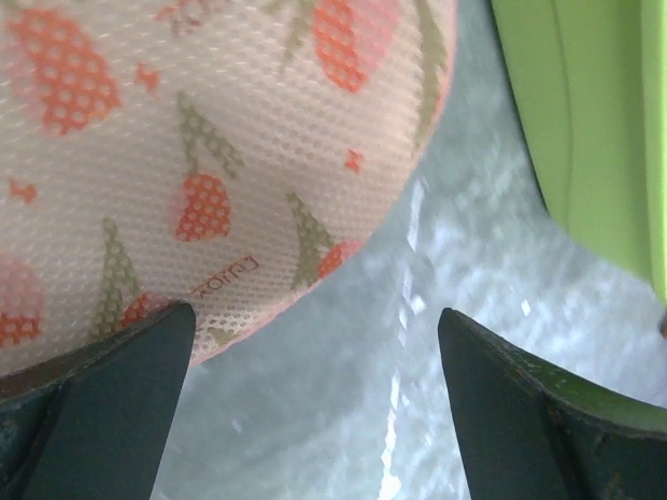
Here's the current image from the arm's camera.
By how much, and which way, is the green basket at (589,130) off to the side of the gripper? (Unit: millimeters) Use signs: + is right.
109
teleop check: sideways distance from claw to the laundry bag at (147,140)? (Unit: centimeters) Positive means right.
-3.8
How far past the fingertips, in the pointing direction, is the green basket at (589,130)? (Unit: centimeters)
8.0
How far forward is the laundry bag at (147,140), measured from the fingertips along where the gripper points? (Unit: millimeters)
10
